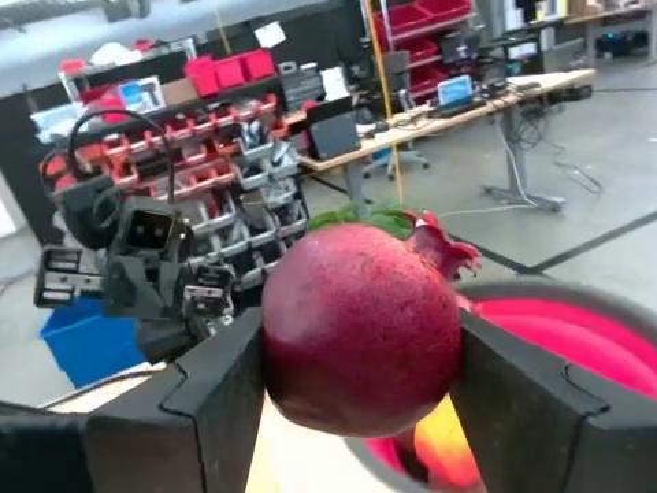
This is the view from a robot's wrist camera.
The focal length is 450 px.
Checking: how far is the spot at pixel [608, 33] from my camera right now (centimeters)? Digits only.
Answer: 599.2
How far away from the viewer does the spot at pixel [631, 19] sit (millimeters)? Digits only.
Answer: 5904
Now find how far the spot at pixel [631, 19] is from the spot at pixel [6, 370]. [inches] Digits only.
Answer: 304.9
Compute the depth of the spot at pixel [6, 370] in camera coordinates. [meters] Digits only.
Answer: 2.654
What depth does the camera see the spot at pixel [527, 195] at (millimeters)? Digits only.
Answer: 3093
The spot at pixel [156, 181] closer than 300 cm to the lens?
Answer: Yes.
